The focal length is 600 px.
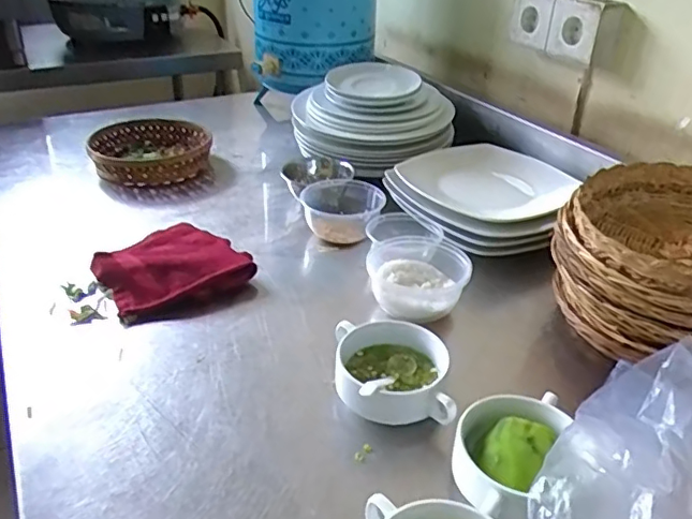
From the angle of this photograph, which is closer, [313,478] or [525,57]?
[313,478]

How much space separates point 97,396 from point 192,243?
0.915 feet

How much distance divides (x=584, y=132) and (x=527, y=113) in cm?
11.6

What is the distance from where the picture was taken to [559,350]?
665 millimetres

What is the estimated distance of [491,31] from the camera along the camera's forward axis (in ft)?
3.58

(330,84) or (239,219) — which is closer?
(239,219)

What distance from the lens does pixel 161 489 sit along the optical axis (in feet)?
1.57

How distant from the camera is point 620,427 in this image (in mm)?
445

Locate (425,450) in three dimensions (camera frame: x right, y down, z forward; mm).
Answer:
(72, 173, 544)

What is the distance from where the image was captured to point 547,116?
1.00 m

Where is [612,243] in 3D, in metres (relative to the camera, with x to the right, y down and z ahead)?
(0.250, -0.015, 0.567)

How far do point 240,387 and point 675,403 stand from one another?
1.254 feet

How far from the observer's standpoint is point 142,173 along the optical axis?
0.99 metres

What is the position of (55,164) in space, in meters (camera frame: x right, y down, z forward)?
(-0.595, -0.194, 1.234)

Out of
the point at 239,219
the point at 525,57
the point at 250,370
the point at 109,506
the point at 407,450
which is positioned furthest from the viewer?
the point at 525,57

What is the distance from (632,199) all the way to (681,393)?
0.865ft

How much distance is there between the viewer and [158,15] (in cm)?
211.0

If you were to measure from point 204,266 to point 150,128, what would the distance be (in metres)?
0.54

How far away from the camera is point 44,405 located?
1.829 feet

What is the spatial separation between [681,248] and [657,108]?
1.004 ft

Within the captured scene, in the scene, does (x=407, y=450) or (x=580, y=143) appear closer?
(x=407, y=450)

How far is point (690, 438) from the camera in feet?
1.64

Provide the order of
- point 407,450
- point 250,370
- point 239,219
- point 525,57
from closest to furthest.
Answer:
point 407,450 < point 250,370 < point 239,219 < point 525,57
